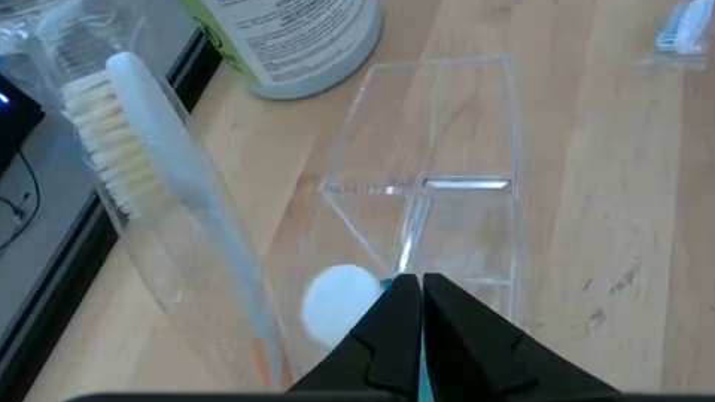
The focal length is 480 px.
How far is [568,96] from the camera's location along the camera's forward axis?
0.245 meters

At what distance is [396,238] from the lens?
239mm

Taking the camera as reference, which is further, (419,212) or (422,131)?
(422,131)

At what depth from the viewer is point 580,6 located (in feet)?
0.892

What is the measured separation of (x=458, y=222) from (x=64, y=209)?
1.872m

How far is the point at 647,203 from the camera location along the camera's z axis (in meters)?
0.204

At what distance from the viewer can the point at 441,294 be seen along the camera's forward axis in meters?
0.093

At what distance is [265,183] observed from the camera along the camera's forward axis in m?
0.289

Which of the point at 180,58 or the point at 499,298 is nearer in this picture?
the point at 499,298

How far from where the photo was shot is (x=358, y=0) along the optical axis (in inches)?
11.24

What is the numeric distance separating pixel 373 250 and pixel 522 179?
81 millimetres

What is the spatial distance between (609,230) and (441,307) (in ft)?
0.496

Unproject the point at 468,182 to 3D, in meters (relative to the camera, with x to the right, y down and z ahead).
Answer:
(0.056, -0.009, 0.241)

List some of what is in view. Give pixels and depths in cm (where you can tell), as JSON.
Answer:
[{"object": "cup", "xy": [472, 238], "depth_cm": 22.4}, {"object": "wrapped toothbrush", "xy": [169, 188]}]

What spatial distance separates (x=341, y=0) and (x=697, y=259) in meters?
0.216

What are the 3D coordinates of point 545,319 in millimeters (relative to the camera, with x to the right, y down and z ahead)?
(78, 49, 195)

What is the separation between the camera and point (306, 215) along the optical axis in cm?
26.7

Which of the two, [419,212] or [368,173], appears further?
[368,173]
